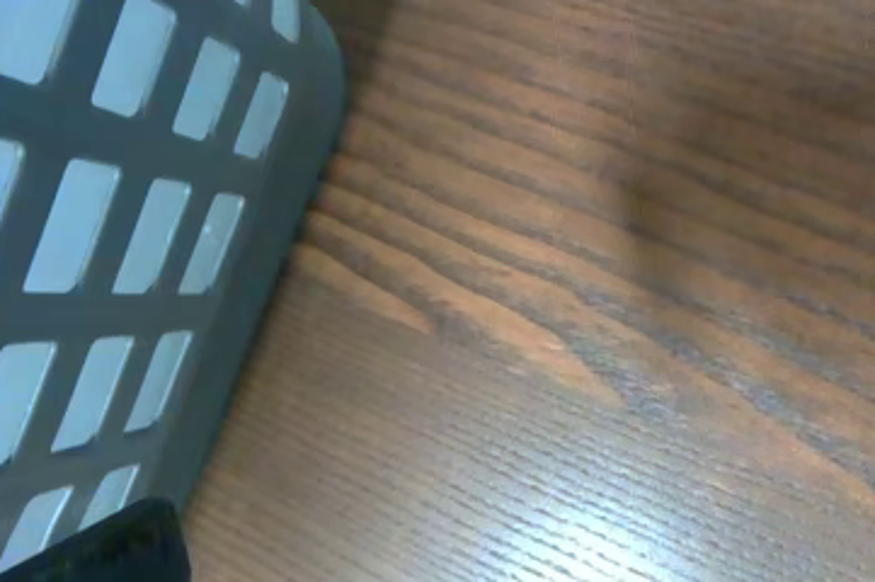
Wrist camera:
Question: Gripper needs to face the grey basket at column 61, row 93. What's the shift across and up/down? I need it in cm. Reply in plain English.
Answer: To line the gripper up with the grey basket at column 61, row 93, it should move 7.8 cm to the left and 4.3 cm up.

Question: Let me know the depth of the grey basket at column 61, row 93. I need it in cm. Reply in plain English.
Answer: The range from the camera to the grey basket at column 61, row 93 is 12.5 cm.

